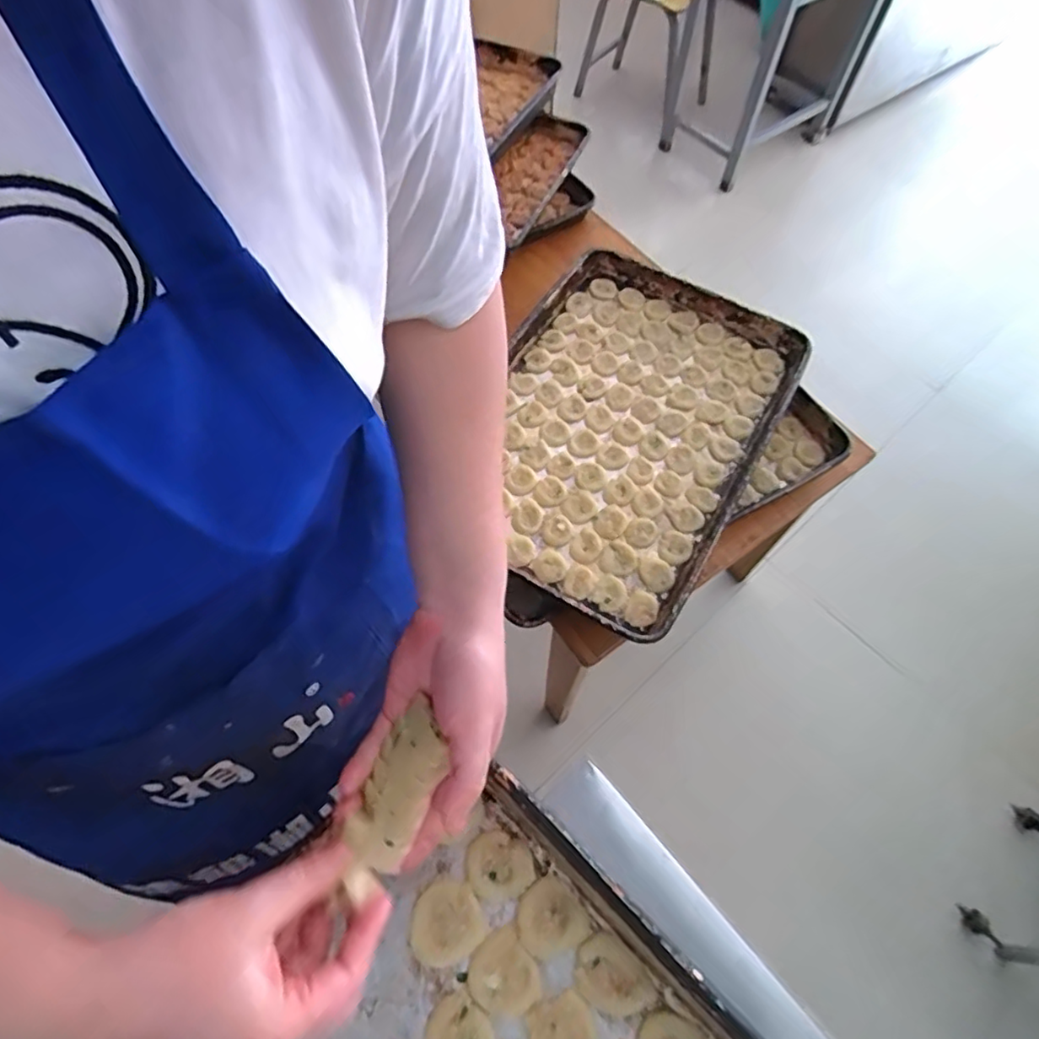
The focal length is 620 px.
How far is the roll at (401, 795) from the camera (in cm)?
35.8
